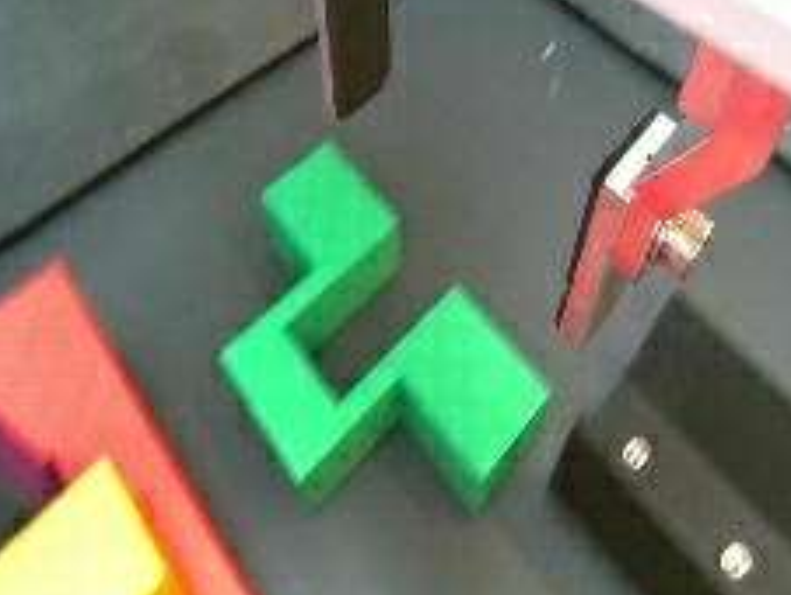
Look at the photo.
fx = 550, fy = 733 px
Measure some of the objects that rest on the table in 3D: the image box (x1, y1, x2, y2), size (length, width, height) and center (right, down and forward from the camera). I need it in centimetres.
green puzzle block: [220, 144, 550, 511], [16.0, 10.1, 3.0], [-2.0, 2.1, 26.5] cm

